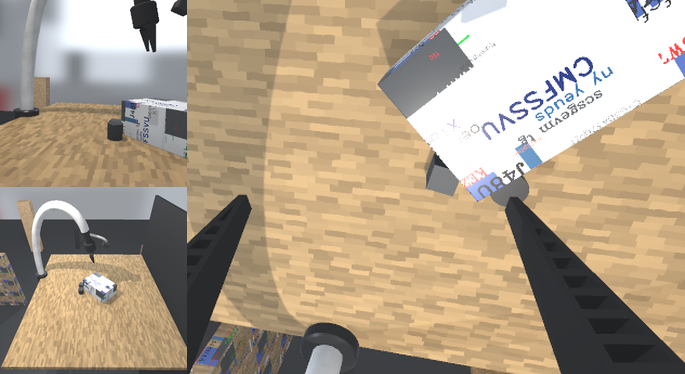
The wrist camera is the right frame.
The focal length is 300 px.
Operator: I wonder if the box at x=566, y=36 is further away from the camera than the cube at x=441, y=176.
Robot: No.
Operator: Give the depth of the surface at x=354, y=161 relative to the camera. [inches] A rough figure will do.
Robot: About 13 inches.
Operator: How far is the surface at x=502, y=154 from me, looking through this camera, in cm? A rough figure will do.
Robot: About 25 centimeters.
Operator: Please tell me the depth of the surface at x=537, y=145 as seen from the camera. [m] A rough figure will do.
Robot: About 0.24 meters.
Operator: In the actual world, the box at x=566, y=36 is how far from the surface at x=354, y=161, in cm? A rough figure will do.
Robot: About 23 centimeters.
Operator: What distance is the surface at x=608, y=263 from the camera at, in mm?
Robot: About 414 millimeters.
